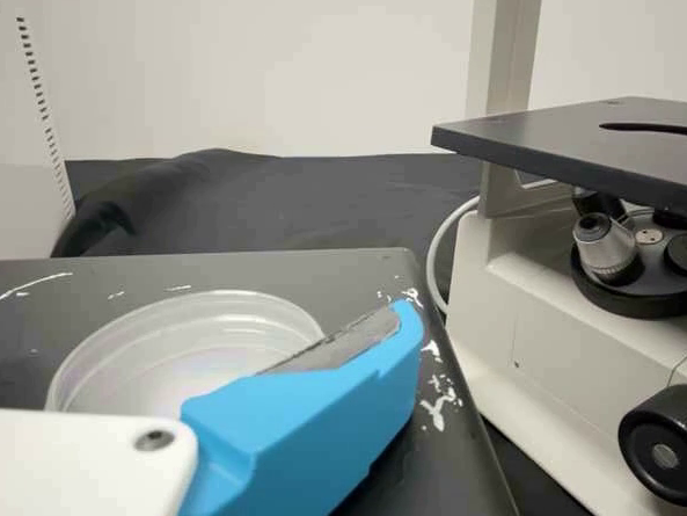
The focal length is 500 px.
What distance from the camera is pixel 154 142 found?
862 millimetres

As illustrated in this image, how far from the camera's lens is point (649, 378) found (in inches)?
9.14

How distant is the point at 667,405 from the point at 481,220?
15.6cm

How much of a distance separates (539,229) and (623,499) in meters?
0.165

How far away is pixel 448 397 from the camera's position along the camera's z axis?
137 mm

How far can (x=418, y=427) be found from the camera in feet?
0.418

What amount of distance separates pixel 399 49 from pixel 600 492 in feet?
2.213

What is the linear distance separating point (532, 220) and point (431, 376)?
0.745ft

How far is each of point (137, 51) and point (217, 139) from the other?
177 mm

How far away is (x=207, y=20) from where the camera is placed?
77.4 centimetres

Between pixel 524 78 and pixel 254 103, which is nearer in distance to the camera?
pixel 524 78

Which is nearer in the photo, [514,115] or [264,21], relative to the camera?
[514,115]

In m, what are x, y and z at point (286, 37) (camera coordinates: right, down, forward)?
(-0.087, -0.338, 0.778)

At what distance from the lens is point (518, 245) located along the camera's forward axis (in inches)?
13.22

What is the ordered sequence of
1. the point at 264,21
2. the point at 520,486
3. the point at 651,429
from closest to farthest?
the point at 651,429 < the point at 520,486 < the point at 264,21

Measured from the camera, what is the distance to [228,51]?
0.793 metres

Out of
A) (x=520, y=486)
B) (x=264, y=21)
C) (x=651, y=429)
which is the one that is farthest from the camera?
(x=264, y=21)

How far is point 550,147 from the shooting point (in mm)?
249

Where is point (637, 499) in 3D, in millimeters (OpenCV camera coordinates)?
(140, 115, 245)

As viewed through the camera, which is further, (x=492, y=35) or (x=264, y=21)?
(x=264, y=21)

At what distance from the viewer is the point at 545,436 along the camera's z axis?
292 millimetres

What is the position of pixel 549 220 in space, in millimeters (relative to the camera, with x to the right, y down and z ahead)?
(139, -25, 346)

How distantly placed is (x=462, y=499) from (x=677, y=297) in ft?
0.610
